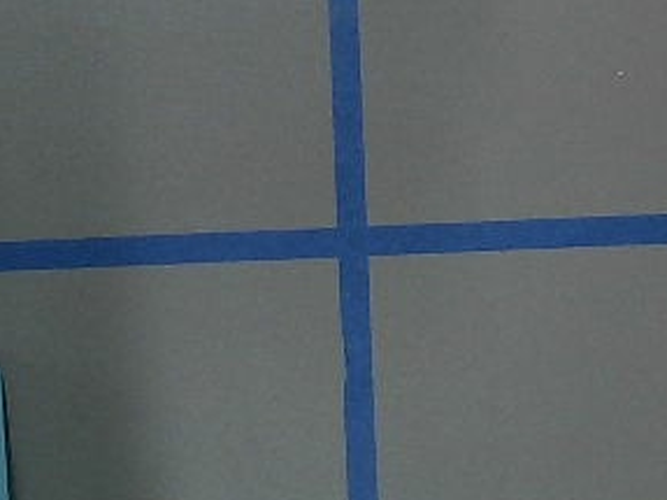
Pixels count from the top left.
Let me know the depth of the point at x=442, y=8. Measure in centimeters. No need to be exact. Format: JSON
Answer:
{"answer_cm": 37}
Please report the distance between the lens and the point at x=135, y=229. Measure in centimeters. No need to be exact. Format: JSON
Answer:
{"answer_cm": 36}
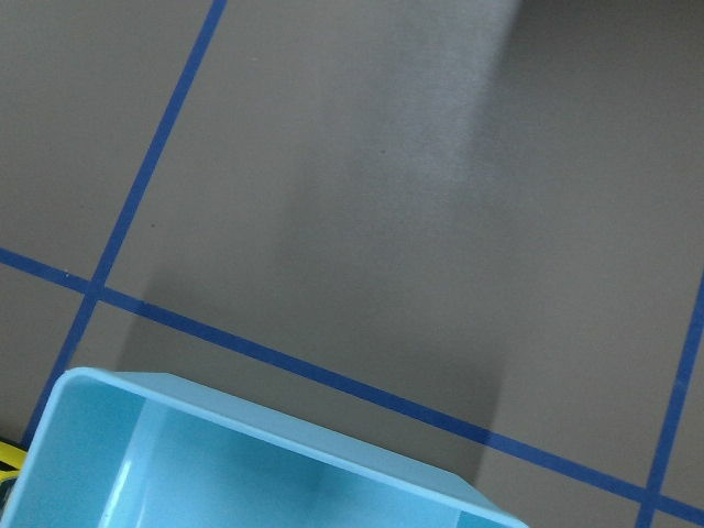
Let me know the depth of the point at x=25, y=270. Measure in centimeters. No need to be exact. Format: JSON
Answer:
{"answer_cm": 36}
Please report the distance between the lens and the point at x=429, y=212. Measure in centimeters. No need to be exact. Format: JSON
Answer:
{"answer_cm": 37}
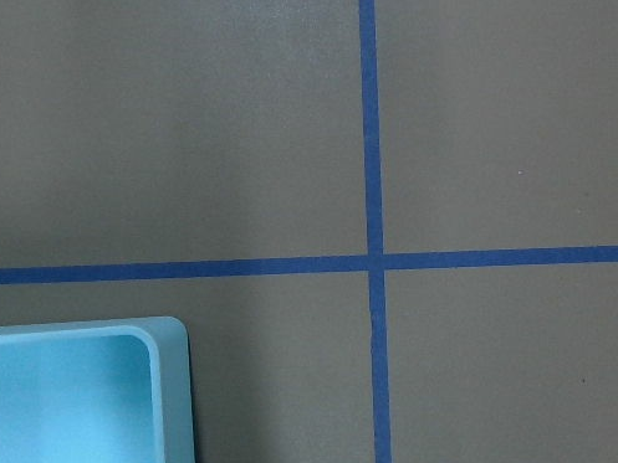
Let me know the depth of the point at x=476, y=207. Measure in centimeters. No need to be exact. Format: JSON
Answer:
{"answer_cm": 37}
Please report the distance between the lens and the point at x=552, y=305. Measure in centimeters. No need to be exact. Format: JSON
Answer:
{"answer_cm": 37}
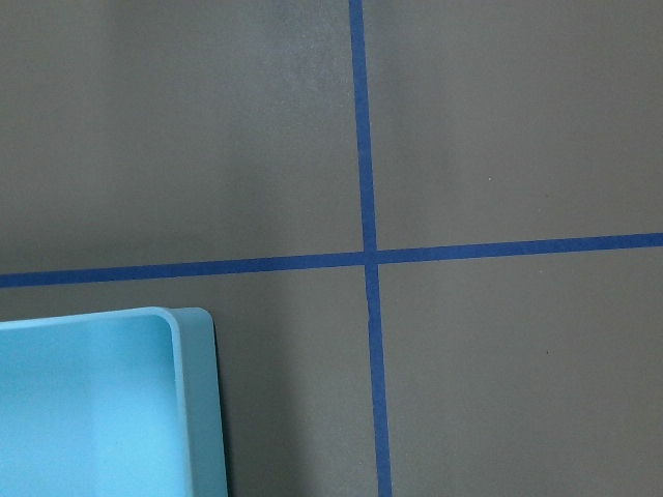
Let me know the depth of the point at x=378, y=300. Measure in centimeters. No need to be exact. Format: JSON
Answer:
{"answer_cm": 36}
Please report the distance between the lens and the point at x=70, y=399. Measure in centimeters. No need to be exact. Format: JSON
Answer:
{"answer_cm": 36}
